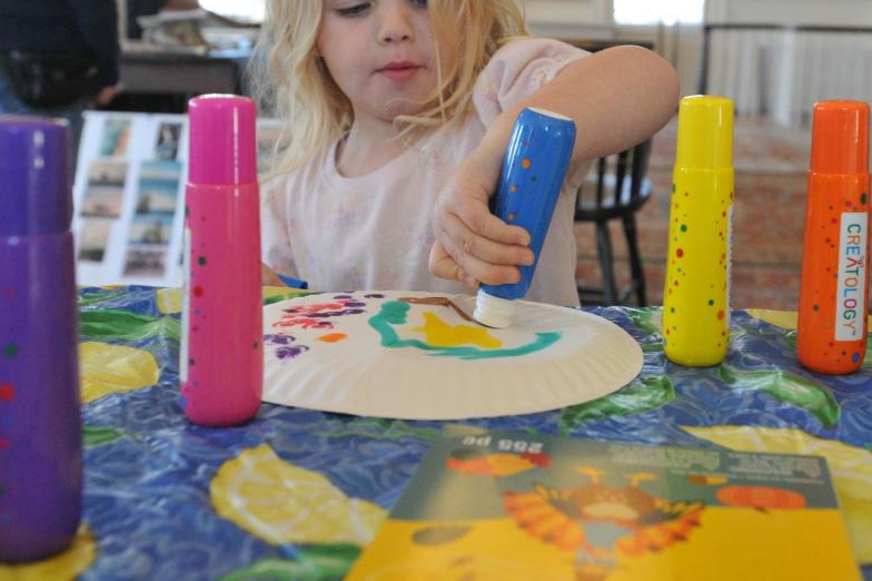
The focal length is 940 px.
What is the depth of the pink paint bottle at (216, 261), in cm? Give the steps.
Edge pixels: (223, 94), (221, 425)
Physical size: about 15.1 cm
Apparent size = sqrt((223 - 221)^2 + (425 - 94)^2) = 331 px
Depth = focal length * physical size / apparent size = 940 * 15.1 / 331 = 42.9 cm
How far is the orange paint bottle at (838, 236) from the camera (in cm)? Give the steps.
Edge pixels: (840, 100), (831, 374)
Physical size: about 15.4 cm
Apparent size = sqrt((840 - 831)^2 + (374 - 100)^2) = 274 px
Depth = focal length * physical size / apparent size = 940 * 15.4 / 274 = 52.8 cm
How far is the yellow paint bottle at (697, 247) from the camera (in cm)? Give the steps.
Edge pixels: (703, 95), (694, 366)
Physical size: about 15.7 cm
Apparent size = sqrt((703 - 694)^2 + (366 - 95)^2) = 271 px
Depth = focal length * physical size / apparent size = 940 * 15.7 / 271 = 54.5 cm
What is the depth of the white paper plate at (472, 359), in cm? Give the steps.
Edge pixels: (263, 355), (644, 357)
Physical size: about 22.1 cm
Apparent size = sqrt((644 - 263)^2 + (357 - 355)^2) = 381 px
Depth = focal length * physical size / apparent size = 940 * 22.1 / 381 = 54.5 cm
